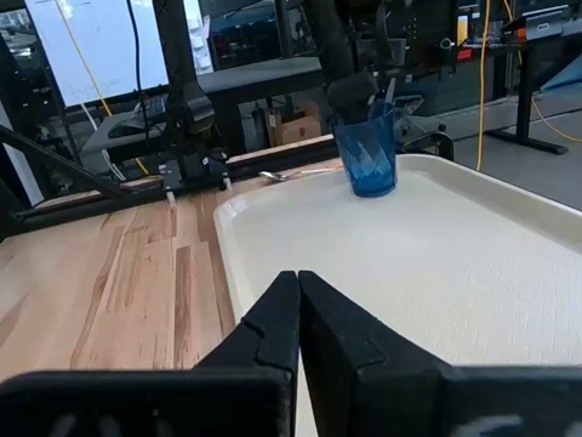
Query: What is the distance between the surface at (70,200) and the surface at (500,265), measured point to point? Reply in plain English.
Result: It comes to 715 mm.
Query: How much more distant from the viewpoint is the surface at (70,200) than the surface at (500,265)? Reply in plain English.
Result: The gap is 336 mm.
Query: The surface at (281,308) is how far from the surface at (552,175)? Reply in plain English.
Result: Estimated: 3044 mm.
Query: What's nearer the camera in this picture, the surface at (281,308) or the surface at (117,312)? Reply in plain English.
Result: Going with the surface at (281,308).
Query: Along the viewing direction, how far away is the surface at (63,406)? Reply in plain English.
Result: I'd estimate 33 mm.
